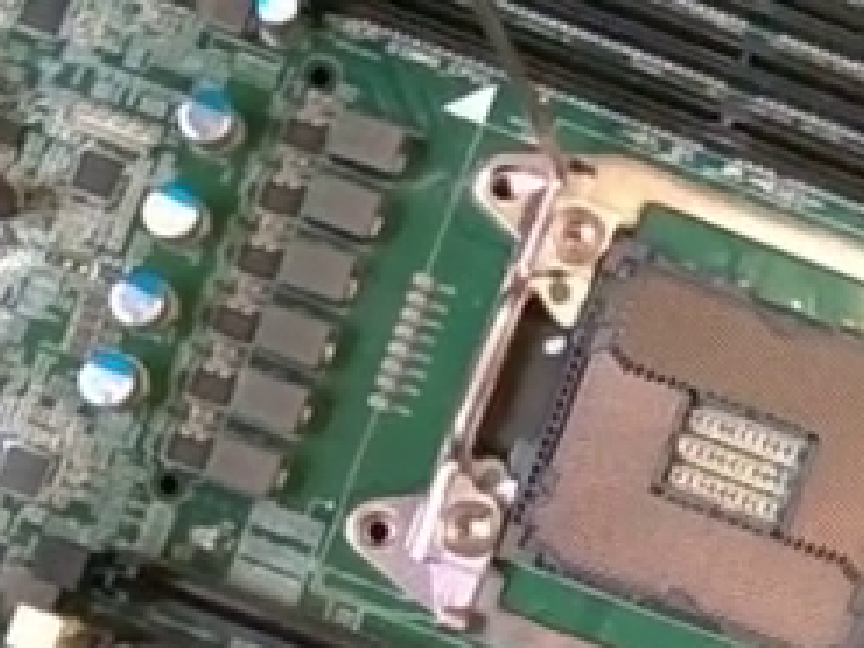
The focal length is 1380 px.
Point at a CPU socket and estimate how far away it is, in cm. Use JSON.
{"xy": [732, 443], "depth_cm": 21.2}
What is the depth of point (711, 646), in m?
0.21
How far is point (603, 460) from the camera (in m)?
0.21
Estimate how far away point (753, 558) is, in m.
0.21
